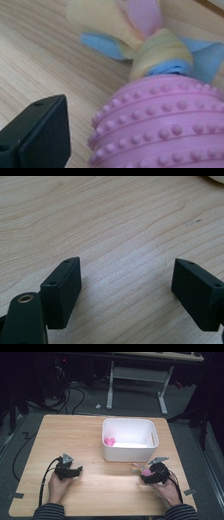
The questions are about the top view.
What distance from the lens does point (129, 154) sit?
82 millimetres

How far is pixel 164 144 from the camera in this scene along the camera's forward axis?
0.261ft

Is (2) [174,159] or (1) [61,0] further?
(1) [61,0]

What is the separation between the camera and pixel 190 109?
0.08m

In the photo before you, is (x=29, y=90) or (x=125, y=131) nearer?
(x=125, y=131)

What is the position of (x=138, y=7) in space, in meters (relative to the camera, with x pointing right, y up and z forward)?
(0.011, 0.031, 0.117)

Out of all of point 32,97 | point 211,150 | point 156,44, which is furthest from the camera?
point 32,97

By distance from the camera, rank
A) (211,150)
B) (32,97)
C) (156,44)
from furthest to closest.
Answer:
1. (32,97)
2. (156,44)
3. (211,150)

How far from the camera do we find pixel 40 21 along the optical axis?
0.522 feet

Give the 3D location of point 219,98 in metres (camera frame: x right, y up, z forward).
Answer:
(0.031, -0.004, 0.080)

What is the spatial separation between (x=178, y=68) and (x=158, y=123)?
1.38 inches

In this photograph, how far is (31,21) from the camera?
0.16 m

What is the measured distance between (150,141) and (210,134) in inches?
0.69

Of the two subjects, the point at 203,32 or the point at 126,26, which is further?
the point at 203,32

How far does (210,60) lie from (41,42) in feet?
0.28

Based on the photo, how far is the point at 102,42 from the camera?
0.14 m

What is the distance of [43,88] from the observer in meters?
0.15

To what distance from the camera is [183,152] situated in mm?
81

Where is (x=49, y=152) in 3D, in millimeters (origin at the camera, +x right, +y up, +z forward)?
(-17, -20, 83)

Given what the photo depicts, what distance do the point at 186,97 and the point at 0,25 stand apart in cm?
11.9

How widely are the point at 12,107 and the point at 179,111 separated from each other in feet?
0.30

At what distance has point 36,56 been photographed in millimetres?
153

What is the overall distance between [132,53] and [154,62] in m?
0.02
